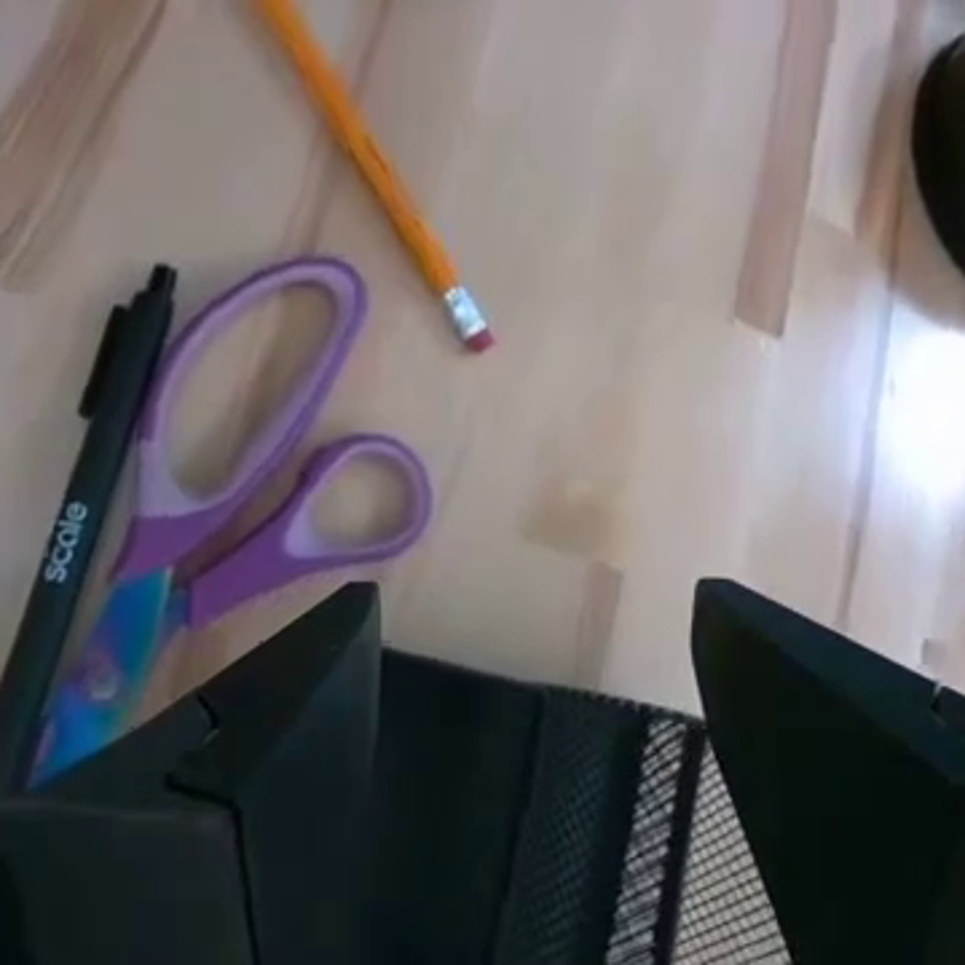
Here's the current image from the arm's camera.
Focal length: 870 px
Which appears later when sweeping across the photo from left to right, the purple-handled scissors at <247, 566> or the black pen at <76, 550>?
the purple-handled scissors

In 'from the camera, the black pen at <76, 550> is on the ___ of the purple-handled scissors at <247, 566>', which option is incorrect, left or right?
right

